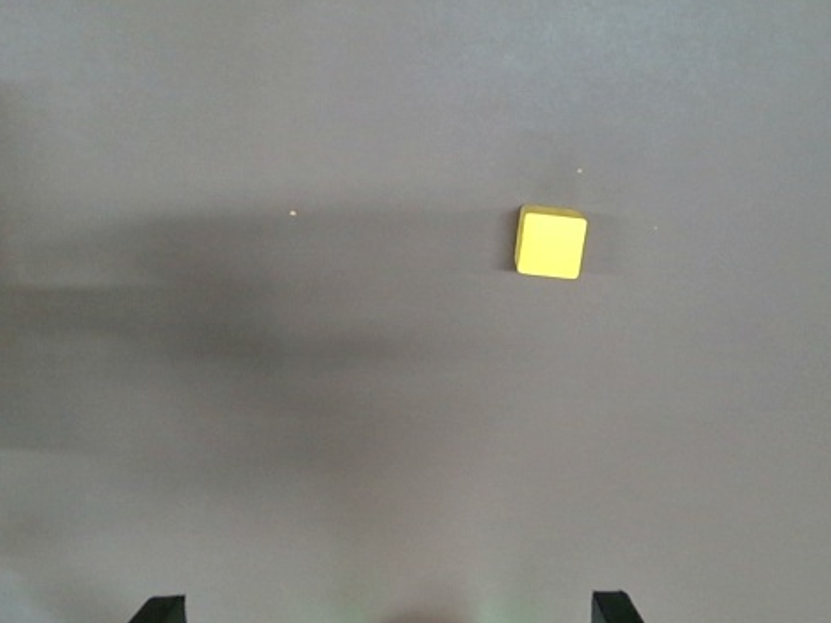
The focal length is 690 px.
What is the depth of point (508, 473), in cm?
67.9
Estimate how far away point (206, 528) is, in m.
0.720
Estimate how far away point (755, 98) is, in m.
0.550
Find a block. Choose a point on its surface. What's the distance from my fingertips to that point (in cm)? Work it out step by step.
Where the fingertips would meet: at (390, 606), depth ≈ 16.4 cm
Block: at (551, 245), depth ≈ 55.1 cm
Forward = object depth − fingertip depth = 55.1 − 16.4 = 38.7 cm
Right of the fingertips ≈ 10.3 cm
Down from the fingertips ≈ -14.8 cm
Total distance = √(forward² + right² + down²) = √(38.7² + 10.3² + (-14.8)²) = 42.7 cm
